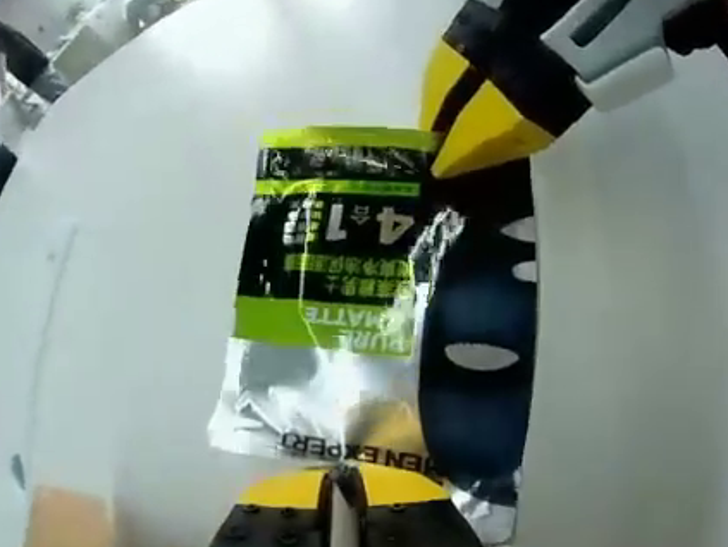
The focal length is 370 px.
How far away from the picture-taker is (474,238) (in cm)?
13.6

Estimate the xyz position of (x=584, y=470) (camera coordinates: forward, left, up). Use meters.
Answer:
(0.094, -0.077, -0.065)

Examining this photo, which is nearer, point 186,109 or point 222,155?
point 222,155

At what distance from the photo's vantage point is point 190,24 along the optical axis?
1.189 feet

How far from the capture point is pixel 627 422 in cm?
9.5

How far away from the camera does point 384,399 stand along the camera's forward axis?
0.405 feet

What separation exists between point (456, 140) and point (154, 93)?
331 millimetres

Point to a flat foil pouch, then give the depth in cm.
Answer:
(333, 308), 14.2 cm

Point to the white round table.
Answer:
[677, 325]

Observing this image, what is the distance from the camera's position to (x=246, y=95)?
0.227 metres

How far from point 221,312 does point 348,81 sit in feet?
0.495

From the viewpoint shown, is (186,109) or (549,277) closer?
(549,277)

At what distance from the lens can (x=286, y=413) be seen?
0.434 feet

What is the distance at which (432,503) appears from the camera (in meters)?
0.076

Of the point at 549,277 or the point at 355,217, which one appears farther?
the point at 355,217

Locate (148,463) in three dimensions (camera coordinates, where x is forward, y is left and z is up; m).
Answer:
(0.142, 0.109, -0.095)

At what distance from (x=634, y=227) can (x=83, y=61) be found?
4.170m

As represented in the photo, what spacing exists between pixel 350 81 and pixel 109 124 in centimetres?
30.5

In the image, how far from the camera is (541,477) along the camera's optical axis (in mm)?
98
